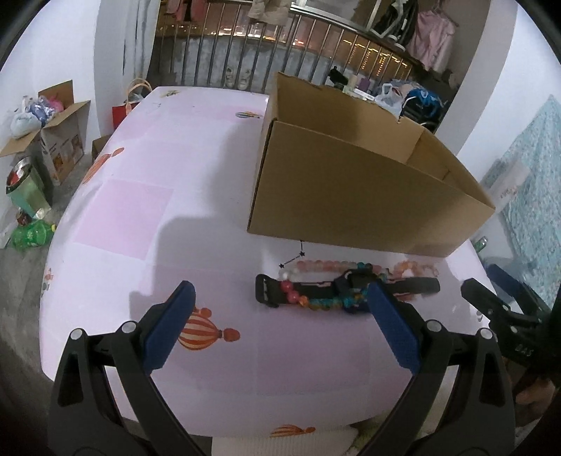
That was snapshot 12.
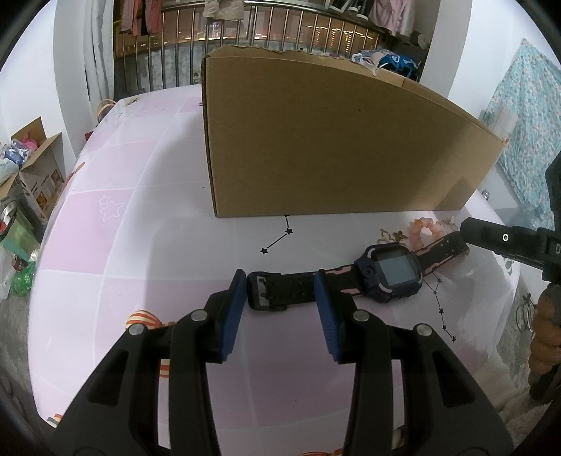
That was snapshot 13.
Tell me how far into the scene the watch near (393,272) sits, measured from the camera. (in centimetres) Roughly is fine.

approximately 12 cm

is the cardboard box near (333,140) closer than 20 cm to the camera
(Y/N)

Y

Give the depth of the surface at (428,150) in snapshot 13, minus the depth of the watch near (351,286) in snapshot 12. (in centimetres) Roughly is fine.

-4 cm

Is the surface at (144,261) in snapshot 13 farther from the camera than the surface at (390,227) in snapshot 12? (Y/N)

N

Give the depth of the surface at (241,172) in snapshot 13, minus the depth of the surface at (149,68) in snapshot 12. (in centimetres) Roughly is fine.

-135 cm

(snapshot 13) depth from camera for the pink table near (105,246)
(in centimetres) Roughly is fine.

approximately 13 cm

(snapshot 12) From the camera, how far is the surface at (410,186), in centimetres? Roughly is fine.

approximately 16 cm

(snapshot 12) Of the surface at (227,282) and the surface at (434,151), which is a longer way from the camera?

the surface at (434,151)

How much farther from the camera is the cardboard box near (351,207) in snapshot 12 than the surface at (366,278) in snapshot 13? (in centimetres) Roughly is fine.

5 cm

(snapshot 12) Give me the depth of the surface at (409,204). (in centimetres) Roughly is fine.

approximately 17 cm

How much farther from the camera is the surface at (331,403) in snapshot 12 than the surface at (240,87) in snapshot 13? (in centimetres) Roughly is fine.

3 cm

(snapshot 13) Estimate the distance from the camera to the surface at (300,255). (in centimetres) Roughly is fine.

approximately 15 cm

